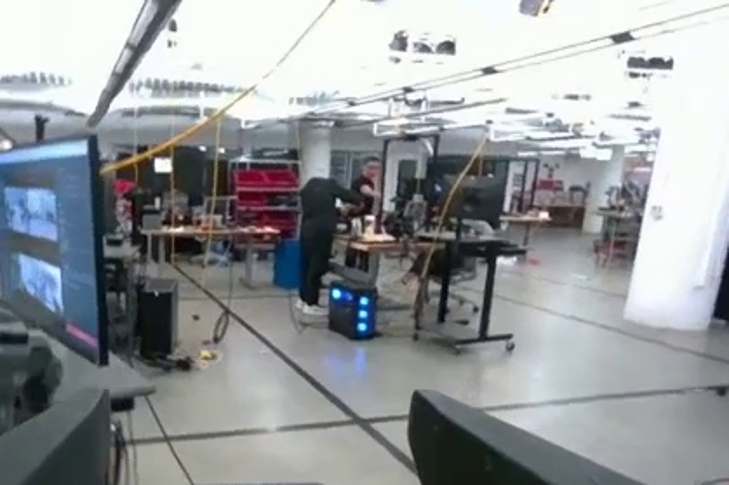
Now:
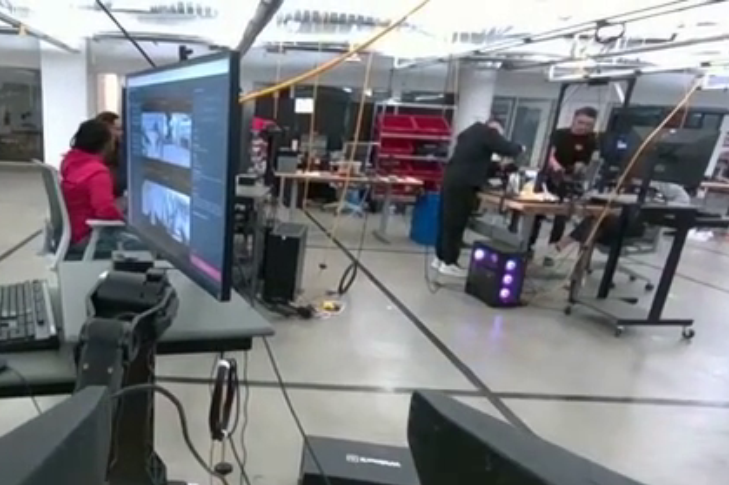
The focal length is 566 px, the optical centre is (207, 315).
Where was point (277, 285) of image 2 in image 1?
[154, 341]
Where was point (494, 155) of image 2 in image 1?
[337, 203]
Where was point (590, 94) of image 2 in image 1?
[407, 148]
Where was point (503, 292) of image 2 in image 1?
[361, 326]
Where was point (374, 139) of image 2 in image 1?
[231, 194]
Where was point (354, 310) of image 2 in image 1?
[230, 357]
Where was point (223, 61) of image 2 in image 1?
[82, 143]
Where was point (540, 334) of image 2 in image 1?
[396, 360]
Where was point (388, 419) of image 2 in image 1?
[275, 458]
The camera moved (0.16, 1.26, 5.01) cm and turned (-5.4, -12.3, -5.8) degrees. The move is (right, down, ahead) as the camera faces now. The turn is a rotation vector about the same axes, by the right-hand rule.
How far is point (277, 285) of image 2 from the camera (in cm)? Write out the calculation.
In image 1: (154, 341)
Lens distortion: small
Corrected for the turn = (154, 341) rotated by (5.4, 12.3, 5.8) degrees = (276, 288)
Parallax in y = 288 − 285 = 3 px, too small to triangulate
Estimated depth ≈ 447.3 cm
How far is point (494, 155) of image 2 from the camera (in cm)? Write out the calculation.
In image 1: (337, 203)
Lens distortion: small
Corrected for the turn = (337, 203) rotated by (5.4, 12.3, 5.8) degrees = (494, 157)
Parallax in y = 157 − 155 = 2 px, too small to triangulate
Estimated depth ≈ 500.3 cm
